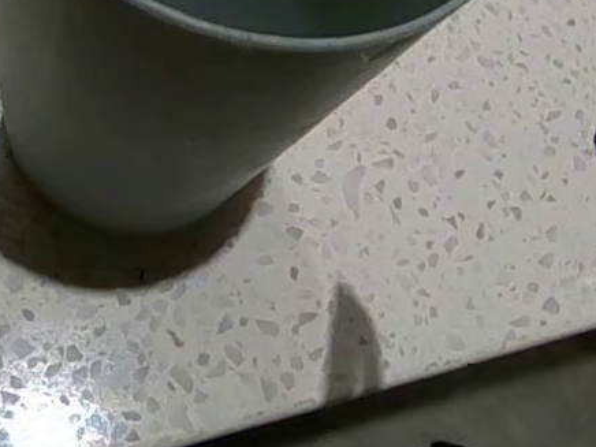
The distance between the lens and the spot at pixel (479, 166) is 24.3 cm.
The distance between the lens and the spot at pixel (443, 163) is 24.0 cm.
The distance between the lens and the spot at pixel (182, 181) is 15.9 cm.
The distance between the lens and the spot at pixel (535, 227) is 24.3 cm.
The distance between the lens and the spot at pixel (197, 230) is 21.2 cm.
